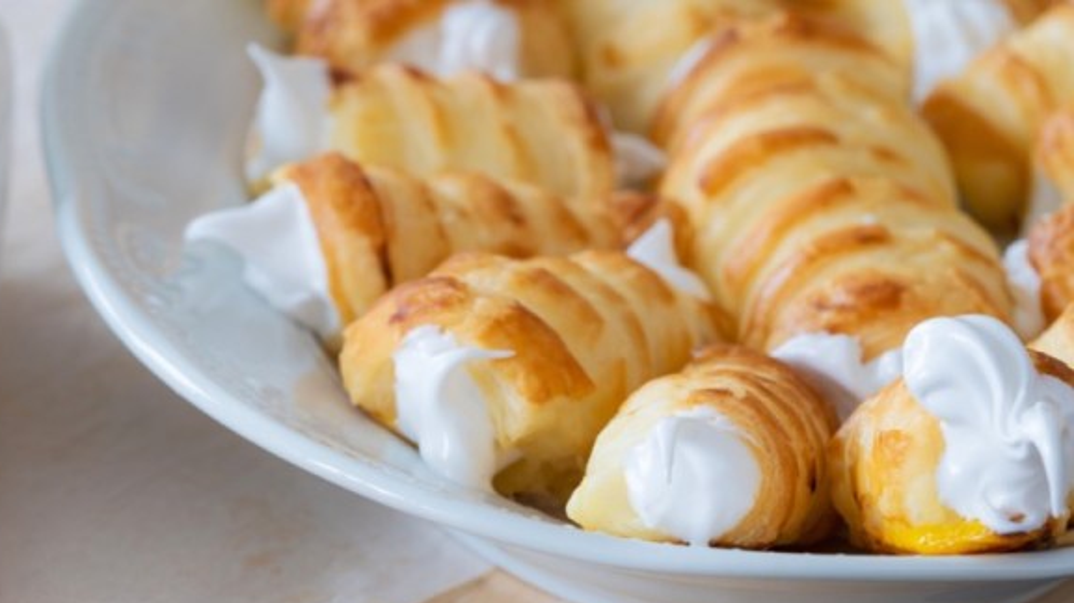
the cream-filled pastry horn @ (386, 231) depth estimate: 69.2cm
